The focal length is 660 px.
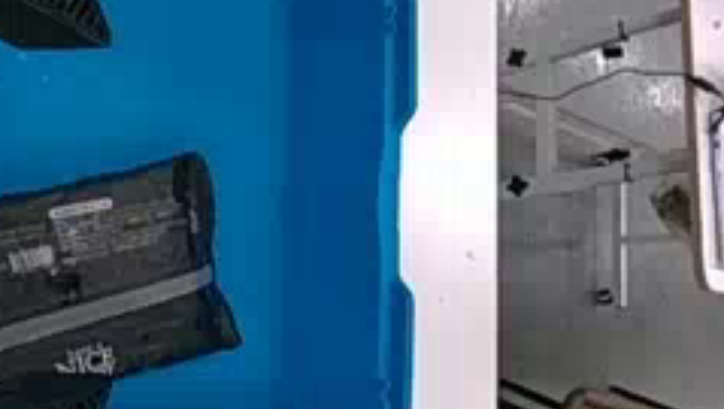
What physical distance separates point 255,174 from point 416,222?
13.4 centimetres

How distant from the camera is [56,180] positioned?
26.9 centimetres

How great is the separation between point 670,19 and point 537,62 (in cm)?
26.2

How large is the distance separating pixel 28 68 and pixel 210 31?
0.09 m

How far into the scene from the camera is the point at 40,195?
240mm

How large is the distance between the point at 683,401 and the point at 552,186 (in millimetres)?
1877

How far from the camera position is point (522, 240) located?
1939 mm

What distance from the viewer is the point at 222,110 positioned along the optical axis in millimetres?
332

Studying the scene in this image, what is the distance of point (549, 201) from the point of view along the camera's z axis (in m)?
2.07

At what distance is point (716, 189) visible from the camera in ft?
3.26

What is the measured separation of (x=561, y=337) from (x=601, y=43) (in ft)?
3.60

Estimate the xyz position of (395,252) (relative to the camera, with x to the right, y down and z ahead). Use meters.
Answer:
(0.015, 0.023, 0.315)

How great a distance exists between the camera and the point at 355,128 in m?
0.33

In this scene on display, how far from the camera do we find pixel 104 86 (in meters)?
0.29

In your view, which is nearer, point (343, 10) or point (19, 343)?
point (19, 343)

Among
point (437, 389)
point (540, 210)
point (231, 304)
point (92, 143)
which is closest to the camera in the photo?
point (92, 143)

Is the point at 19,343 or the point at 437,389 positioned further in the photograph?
the point at 437,389

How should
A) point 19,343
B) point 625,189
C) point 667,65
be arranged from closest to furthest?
1. point 19,343
2. point 625,189
3. point 667,65

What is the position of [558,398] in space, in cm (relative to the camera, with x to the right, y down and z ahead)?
(59.4, 58.9, 200.9)

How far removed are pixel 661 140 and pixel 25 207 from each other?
2.85 meters

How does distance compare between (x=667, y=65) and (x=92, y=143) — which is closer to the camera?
(x=92, y=143)

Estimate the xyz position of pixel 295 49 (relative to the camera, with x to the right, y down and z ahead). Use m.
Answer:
(-0.037, -0.085, 0.360)

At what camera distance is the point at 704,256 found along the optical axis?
957 millimetres
